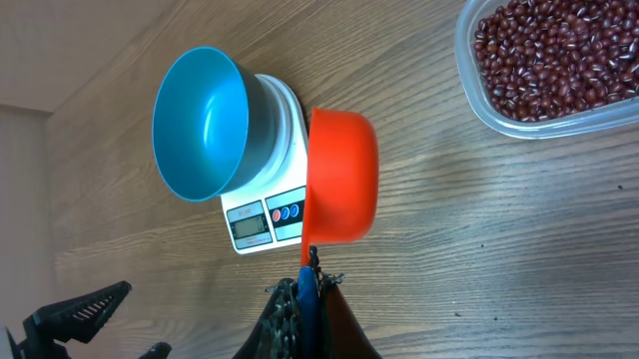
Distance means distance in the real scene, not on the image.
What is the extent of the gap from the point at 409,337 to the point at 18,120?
104.7cm

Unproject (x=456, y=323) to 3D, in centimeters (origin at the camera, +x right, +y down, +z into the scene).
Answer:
(12.9, 13.4, 29.6)

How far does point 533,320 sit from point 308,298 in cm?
27.4

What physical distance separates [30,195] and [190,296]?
2.098 ft

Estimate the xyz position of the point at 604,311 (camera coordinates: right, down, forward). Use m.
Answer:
(0.214, 0.099, 0.239)

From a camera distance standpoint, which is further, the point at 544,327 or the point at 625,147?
the point at 544,327

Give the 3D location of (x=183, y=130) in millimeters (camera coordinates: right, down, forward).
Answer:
(-171, -62, 414)

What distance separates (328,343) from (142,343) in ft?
2.249

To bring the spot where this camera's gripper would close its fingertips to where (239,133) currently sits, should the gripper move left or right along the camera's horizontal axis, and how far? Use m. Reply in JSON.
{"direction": "left", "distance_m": 0.096}

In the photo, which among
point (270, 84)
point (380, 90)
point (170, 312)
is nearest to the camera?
point (380, 90)

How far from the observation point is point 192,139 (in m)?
0.421

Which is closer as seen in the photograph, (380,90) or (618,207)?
(618,207)

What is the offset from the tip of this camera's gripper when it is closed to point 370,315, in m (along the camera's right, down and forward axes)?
(0.058, 0.111, 0.249)

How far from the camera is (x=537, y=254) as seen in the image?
26.2 cm

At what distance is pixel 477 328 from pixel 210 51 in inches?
14.61

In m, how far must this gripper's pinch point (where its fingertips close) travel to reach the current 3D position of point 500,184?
0.244

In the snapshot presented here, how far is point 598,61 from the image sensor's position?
0.703ft

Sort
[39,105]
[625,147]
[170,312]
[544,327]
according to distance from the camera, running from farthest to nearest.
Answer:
[39,105]
[170,312]
[544,327]
[625,147]

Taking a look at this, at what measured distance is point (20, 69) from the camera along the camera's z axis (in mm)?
662

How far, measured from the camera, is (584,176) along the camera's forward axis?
24.6 cm

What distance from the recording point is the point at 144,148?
1.961ft

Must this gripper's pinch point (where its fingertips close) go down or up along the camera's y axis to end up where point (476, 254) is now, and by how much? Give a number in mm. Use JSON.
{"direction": "down", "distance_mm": 33}

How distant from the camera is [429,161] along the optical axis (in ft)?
1.020

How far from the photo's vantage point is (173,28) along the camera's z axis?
0.550m

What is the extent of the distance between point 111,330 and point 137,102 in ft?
1.541

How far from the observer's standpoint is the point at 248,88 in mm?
309

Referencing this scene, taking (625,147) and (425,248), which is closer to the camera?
(625,147)
